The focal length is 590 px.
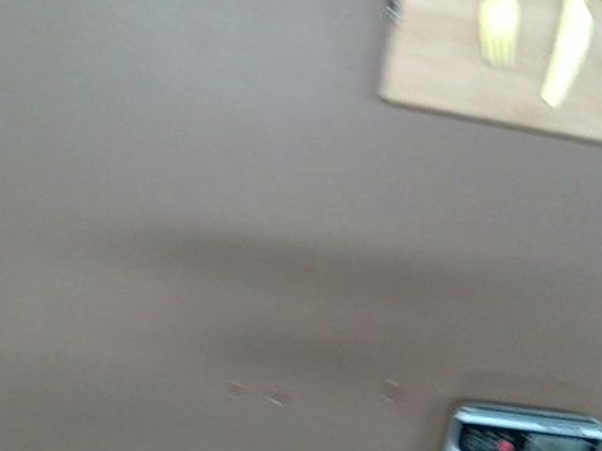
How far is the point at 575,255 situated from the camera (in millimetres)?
522

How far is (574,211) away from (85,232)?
42.0 centimetres

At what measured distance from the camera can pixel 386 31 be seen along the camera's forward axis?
0.478 m

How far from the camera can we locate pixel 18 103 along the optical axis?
1.538ft

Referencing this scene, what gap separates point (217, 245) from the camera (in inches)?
19.62

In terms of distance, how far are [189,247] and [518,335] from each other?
0.304 m

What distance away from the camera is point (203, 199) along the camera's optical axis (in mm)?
491

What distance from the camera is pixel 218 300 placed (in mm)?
506

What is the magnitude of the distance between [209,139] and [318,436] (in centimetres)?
28.5

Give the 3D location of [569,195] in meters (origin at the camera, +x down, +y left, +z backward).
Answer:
(-0.025, -0.232, -0.512)

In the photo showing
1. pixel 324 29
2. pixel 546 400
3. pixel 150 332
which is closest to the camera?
pixel 324 29

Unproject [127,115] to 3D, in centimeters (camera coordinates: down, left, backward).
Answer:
(-8.9, 14.1, -47.6)

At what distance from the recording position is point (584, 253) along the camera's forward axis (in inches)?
20.55

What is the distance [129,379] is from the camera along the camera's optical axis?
512 mm

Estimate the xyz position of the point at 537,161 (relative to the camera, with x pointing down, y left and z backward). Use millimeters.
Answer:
(-54, -201, -505)

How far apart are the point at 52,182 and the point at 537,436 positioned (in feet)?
1.578

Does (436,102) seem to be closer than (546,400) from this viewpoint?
Yes

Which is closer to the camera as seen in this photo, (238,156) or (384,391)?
(238,156)

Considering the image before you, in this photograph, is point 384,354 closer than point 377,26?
No

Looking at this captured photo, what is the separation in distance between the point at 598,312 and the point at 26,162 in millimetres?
514

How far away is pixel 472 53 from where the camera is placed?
0.477 meters

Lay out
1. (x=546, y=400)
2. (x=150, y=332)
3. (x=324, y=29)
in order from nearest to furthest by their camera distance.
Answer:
(x=324, y=29) < (x=150, y=332) < (x=546, y=400)

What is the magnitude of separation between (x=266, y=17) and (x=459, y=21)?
0.497 feet
